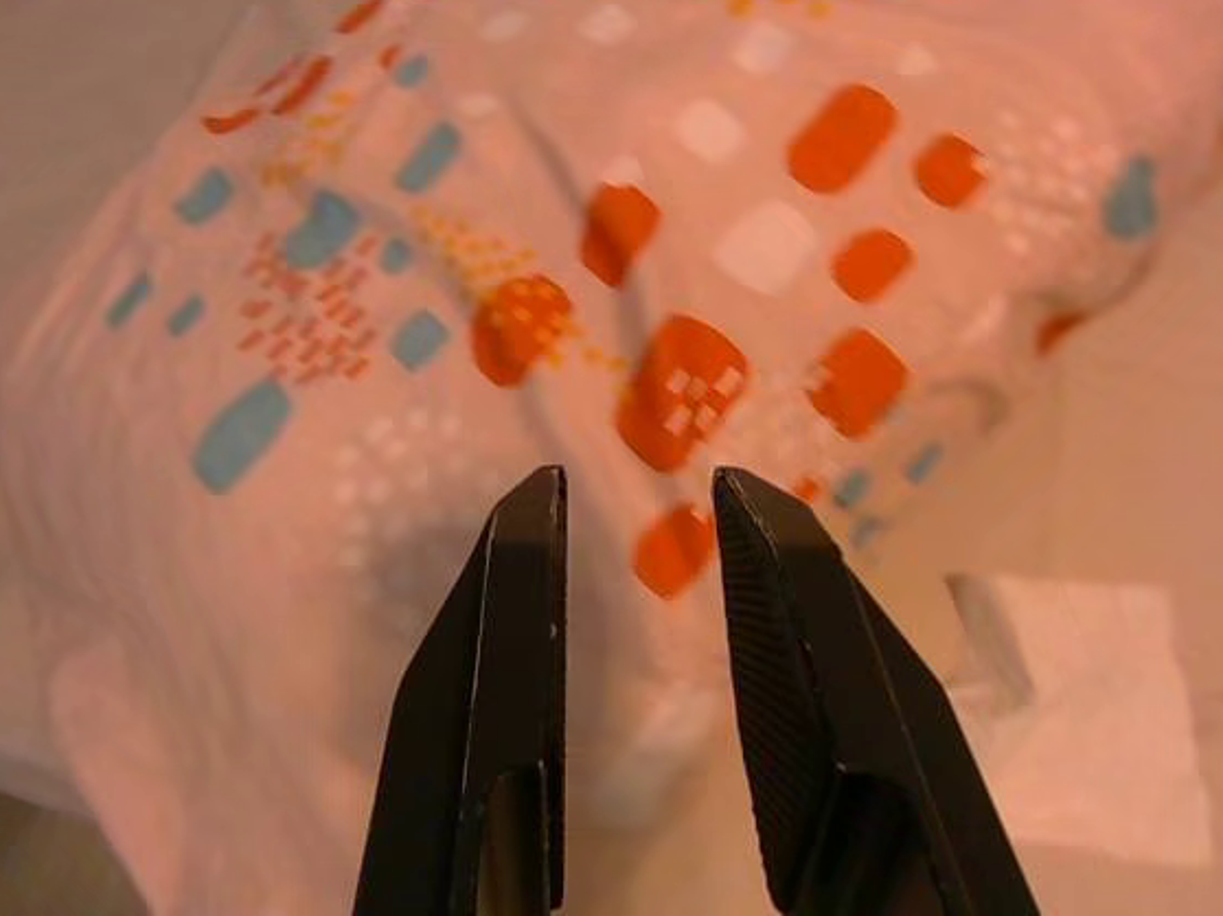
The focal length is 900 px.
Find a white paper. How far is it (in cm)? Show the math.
Position in the image: (1083, 706)
Endpoints: (1075, 581), (1081, 850)
Size in the image = sqrt((1081 - 1075)^2 + (850 - 581)^2) = 269 px
Real size ≈ 9.2 cm
Depth = focal length * real size / size in the image = 900 * 9.2 / 269 = 30.8 cm
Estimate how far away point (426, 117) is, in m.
0.31
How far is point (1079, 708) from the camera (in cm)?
31.9
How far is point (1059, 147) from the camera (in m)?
0.27
